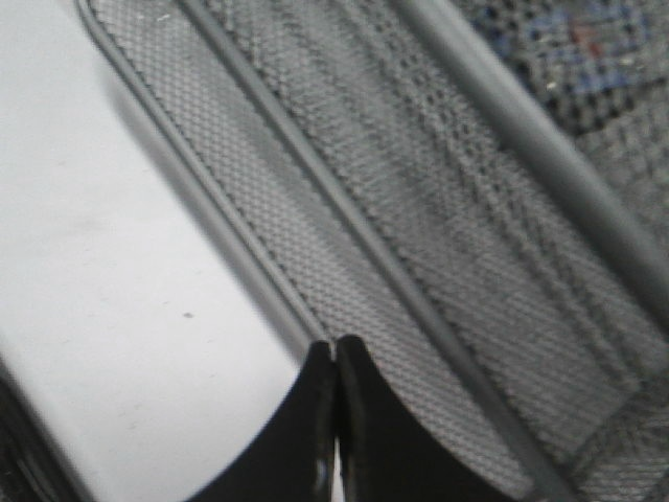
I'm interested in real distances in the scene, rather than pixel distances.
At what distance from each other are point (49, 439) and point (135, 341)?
42 millimetres

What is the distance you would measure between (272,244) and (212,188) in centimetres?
3.5

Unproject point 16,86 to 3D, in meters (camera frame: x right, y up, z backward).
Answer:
(-0.128, 0.062, -0.211)

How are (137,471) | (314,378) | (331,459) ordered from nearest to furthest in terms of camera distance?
(331,459)
(314,378)
(137,471)

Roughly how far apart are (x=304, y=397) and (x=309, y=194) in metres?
0.149

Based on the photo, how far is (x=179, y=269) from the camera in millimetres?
207

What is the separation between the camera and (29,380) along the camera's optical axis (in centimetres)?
18.4

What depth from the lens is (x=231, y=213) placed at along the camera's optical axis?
0.219m

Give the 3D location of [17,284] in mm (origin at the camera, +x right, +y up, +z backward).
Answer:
(-115, -17, -191)

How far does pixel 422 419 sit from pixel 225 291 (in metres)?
0.098

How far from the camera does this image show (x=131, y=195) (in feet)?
0.688

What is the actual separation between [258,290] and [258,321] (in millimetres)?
13

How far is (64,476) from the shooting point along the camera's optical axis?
17.9 centimetres

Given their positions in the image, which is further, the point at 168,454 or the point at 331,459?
the point at 168,454

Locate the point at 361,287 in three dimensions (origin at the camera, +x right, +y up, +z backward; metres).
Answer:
(0.013, -0.021, -0.224)

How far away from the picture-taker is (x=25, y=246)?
0.195 meters

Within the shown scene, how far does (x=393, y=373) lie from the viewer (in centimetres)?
21.7

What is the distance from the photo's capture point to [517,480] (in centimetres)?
21.3

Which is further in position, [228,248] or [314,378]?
[228,248]

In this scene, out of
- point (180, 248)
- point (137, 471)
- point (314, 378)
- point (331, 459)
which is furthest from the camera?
point (180, 248)

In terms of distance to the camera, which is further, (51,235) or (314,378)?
(51,235)

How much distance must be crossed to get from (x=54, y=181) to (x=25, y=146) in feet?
0.060

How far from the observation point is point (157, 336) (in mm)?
198
